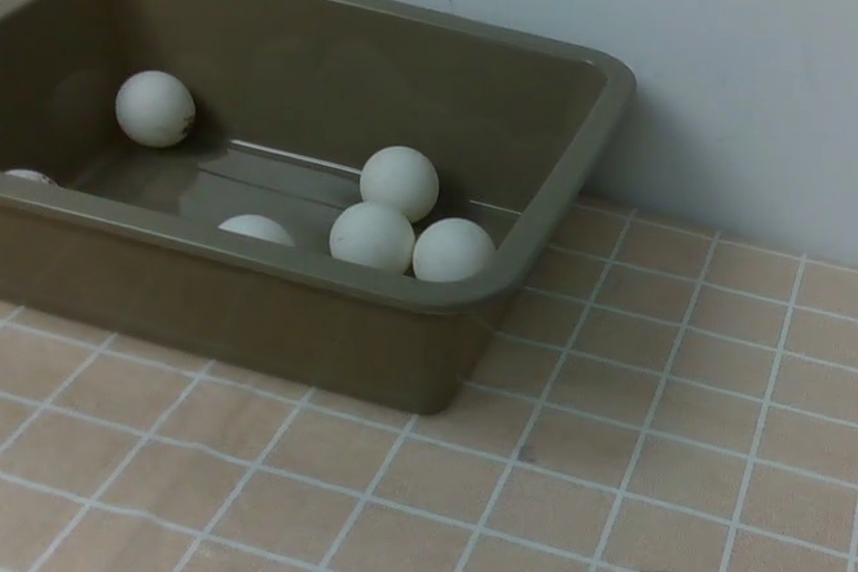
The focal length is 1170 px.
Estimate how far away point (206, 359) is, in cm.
51.9
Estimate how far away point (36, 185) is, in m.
0.46
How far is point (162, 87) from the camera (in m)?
0.63
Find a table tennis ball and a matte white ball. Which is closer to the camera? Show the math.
Table tennis ball: pixel (153, 100), depth ≈ 63.0 cm
Matte white ball: pixel (372, 236), depth ≈ 55.9 cm
Depths: 55.9 < 63.0
Closer: matte white ball
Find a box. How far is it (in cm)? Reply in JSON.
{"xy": [330, 74], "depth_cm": 62.5}
